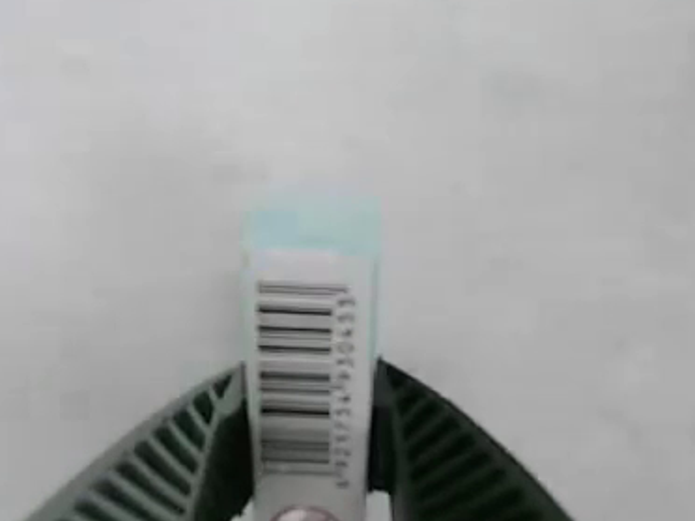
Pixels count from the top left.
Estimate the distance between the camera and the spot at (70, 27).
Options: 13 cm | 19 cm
13 cm
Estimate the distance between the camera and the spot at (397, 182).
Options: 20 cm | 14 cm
14 cm
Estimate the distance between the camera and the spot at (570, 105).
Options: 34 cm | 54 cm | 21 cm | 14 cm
14 cm
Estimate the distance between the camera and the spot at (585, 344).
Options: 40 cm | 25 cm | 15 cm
15 cm
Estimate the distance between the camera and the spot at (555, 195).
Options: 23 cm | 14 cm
14 cm
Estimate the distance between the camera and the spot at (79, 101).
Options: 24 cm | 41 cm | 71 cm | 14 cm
14 cm
